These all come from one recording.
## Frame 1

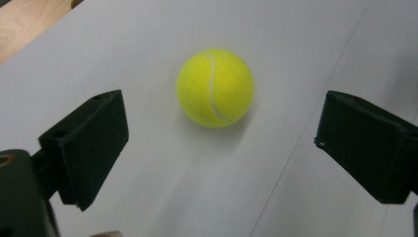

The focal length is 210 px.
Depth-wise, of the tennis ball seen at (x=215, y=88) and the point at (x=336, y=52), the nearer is the tennis ball seen at (x=215, y=88).
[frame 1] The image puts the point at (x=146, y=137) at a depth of 20.0 centimeters.
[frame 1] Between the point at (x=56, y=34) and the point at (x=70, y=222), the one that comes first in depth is the point at (x=70, y=222).
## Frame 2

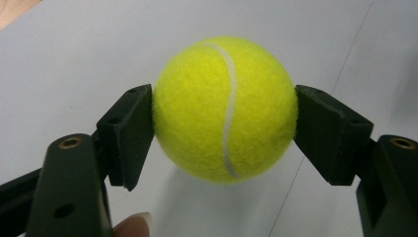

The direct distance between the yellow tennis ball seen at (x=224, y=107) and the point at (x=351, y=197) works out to 15.8 centimeters.
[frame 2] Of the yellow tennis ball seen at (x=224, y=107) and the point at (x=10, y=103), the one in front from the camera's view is the yellow tennis ball seen at (x=224, y=107).
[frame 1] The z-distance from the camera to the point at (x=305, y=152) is 20.3 centimeters.
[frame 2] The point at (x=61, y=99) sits 18.1 centimeters from the camera.
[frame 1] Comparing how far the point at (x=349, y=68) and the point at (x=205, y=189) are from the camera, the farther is the point at (x=349, y=68).
